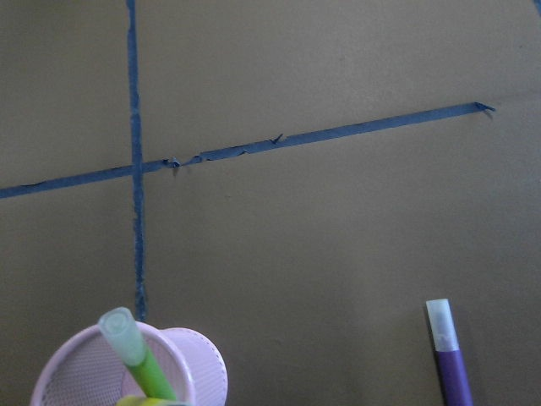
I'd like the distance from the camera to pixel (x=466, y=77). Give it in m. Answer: The depth is 0.350 m.
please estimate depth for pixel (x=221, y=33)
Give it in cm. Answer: Pixel (x=221, y=33) sits about 39.5 cm away.
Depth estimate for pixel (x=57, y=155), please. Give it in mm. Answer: Approximately 371 mm.
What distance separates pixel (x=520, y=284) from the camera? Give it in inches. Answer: Around 11.5 in.
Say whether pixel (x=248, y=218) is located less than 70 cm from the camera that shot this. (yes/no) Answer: yes
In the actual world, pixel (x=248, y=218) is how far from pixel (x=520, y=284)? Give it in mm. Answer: About 215 mm, straight-line.
